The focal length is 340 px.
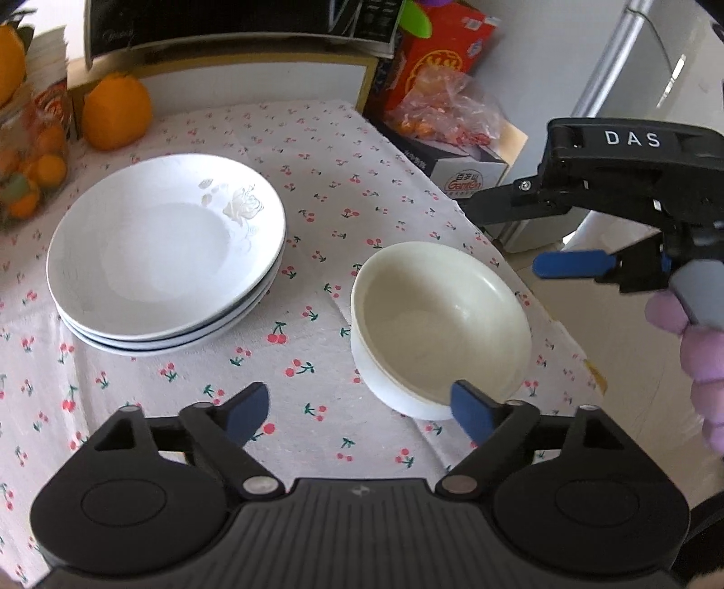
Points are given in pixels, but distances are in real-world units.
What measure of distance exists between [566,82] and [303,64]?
567 mm

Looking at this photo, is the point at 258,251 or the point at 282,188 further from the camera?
the point at 282,188

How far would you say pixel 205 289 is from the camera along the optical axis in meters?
0.190

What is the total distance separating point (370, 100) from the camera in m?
0.698

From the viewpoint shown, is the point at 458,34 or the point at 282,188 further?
the point at 458,34

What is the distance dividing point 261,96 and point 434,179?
14.77 inches

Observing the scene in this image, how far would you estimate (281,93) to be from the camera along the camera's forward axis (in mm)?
446

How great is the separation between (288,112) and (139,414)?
46.7cm

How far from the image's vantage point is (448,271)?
20.8cm

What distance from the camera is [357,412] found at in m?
0.184

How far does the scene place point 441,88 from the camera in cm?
59.4

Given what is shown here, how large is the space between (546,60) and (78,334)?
904 mm

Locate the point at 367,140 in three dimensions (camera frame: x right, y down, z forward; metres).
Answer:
(0.012, -0.223, 0.407)

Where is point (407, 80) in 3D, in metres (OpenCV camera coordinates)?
(0.109, -0.503, 0.612)

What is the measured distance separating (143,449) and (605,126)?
0.562ft

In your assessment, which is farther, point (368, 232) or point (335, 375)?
point (368, 232)

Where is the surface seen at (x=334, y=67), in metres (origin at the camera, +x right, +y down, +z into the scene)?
(-0.040, -0.402, 0.454)

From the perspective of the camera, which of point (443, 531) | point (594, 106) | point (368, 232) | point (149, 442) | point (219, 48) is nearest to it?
point (443, 531)

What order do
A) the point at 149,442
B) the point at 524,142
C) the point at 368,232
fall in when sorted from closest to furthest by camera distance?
1. the point at 149,442
2. the point at 368,232
3. the point at 524,142

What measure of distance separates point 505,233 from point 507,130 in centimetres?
27.8

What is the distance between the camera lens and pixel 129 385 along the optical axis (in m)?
0.156

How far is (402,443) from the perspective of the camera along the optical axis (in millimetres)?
178

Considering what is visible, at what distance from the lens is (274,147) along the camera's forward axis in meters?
0.347
